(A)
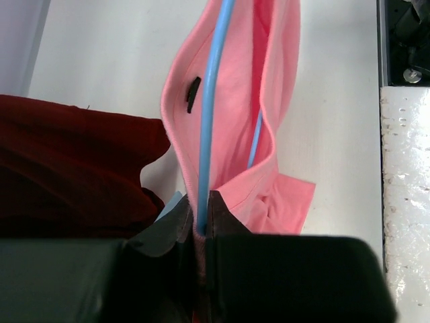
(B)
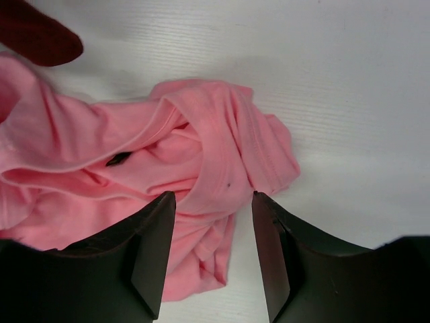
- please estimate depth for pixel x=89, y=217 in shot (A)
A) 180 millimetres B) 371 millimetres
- B) 371 millimetres
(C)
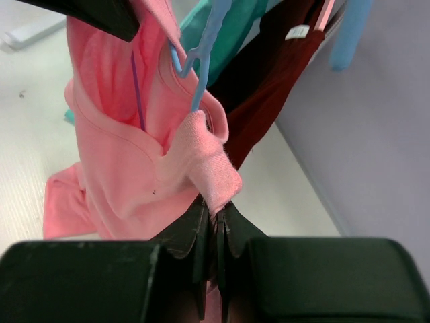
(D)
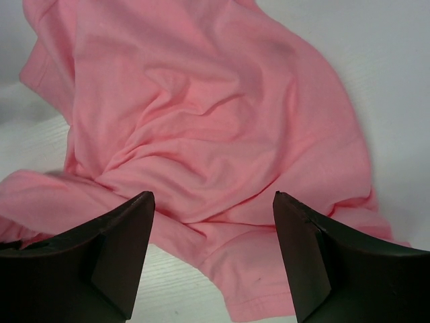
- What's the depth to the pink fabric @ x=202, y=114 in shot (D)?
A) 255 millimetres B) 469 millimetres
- A) 255 millimetres
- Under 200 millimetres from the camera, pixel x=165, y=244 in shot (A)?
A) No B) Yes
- B) Yes
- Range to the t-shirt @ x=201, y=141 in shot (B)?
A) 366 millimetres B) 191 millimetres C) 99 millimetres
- B) 191 millimetres
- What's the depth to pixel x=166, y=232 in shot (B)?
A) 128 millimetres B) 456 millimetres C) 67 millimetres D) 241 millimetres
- A) 128 millimetres
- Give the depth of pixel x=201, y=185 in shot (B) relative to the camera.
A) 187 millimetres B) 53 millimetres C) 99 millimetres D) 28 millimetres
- A) 187 millimetres
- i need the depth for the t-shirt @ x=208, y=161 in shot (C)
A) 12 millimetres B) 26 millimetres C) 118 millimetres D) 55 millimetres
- C) 118 millimetres
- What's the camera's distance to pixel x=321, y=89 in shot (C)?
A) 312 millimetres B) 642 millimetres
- B) 642 millimetres
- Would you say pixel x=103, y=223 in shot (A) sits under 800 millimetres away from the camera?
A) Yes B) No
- A) Yes
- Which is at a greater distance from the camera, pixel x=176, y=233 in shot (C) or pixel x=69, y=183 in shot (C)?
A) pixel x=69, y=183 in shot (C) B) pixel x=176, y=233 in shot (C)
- A) pixel x=69, y=183 in shot (C)
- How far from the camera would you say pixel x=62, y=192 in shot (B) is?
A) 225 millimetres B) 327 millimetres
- A) 225 millimetres
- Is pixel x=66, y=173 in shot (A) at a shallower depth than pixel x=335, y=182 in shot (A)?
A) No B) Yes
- B) Yes
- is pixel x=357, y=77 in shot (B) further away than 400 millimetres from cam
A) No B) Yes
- A) No
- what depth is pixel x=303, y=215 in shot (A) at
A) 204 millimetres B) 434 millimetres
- B) 434 millimetres
